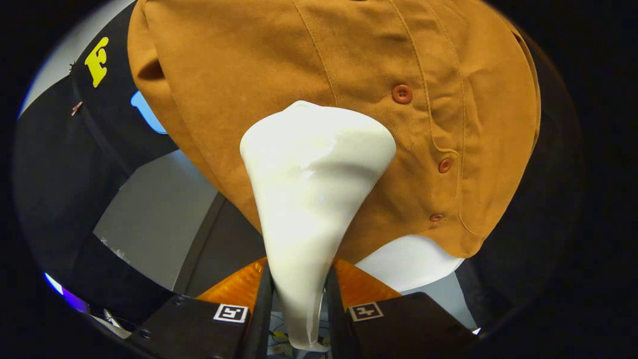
How far apart are pixel (389, 59) and the shirt at (283, 42) in real space, point to point in cm?
7.4cm
How far apart are pixel (429, 197) and pixel (394, 65) in real space, point to point in cm?
13.5cm
How far apart are pixel (383, 108) and pixel (436, 124) in real space, point to point in cm?
4.6cm
How far apart are pixel (192, 187) and pixel (178, 176) in real space, point to point in cm?
7.6cm
At what distance from the camera does pixel (394, 65) appear in cm?
10.5cm
Who is nearer to the camera, pixel (178, 176) or pixel (389, 59)?
Pixel (389, 59)
